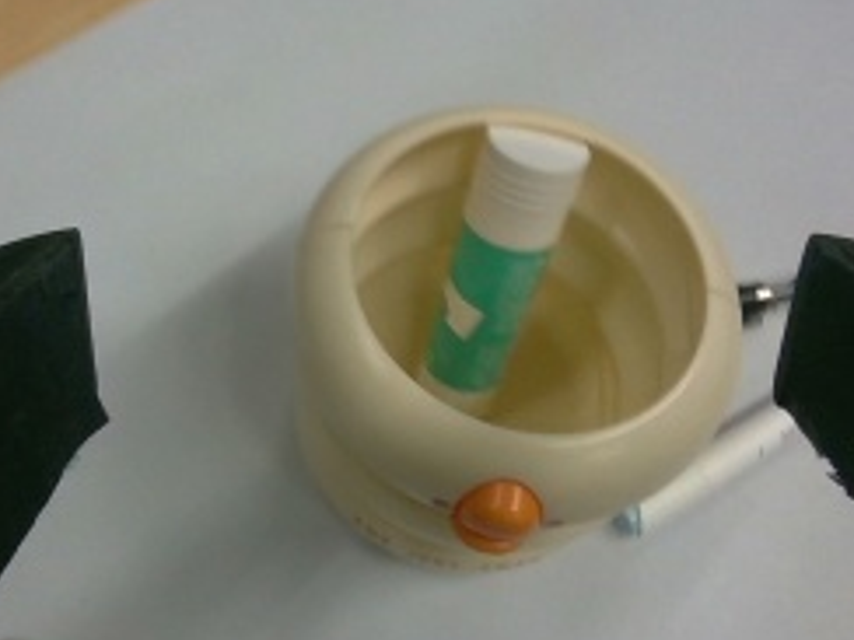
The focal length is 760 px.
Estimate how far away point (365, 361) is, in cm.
15.1
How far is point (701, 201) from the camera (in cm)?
29.8
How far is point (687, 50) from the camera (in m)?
0.341
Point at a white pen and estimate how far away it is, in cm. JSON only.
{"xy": [757, 431], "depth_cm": 24.0}
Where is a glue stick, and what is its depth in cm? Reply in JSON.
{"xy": [530, 162], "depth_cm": 17.9}
